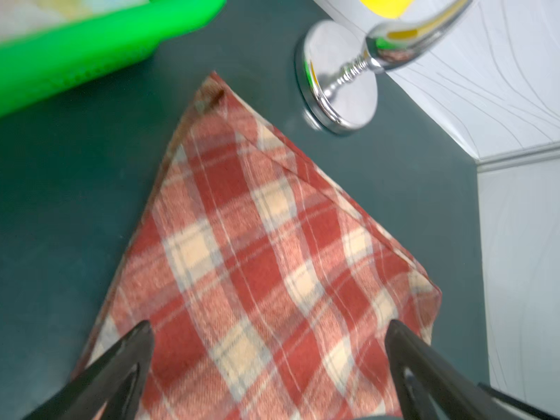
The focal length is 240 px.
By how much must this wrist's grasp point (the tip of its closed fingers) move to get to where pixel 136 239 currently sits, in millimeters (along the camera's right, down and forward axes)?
(-106, -27, 80)

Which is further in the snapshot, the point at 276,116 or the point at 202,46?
the point at 276,116

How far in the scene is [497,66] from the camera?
0.402 metres

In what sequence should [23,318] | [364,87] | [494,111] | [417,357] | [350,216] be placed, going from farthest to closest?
[494,111] → [364,87] → [350,216] → [23,318] → [417,357]

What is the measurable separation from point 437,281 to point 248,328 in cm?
38.6

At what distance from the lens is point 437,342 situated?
41.7 cm

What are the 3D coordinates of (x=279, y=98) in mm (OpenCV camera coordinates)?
(-1, -124, 277)

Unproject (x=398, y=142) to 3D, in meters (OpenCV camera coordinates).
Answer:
(0.208, -0.112, 0.421)

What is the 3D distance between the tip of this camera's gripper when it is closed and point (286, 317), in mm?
149

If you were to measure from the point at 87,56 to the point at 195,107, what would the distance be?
0.384 feet

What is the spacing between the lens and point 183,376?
0.178 m

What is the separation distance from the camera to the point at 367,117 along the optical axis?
0.336 m

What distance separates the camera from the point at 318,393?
23.5 centimetres

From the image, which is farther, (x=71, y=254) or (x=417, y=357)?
(x=71, y=254)

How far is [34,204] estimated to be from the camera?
14.9cm

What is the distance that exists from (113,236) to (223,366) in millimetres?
131

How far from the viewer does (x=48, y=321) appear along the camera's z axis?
0.148 metres

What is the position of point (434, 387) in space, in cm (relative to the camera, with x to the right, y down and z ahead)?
(4.5, 4.9, 7.2)

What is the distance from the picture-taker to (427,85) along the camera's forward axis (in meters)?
0.451

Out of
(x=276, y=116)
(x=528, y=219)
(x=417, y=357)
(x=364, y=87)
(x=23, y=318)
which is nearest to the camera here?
(x=417, y=357)

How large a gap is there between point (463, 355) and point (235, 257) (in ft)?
1.668

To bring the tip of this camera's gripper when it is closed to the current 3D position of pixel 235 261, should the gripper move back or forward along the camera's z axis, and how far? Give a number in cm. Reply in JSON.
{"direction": "forward", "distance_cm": 12.1}

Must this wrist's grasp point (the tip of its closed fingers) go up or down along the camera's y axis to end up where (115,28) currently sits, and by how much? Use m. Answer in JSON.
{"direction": "up", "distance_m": 0.128}

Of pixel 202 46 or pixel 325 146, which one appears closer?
pixel 202 46

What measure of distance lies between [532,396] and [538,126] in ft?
1.683

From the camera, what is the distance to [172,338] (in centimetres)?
17.9

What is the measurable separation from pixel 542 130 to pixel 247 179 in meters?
0.665
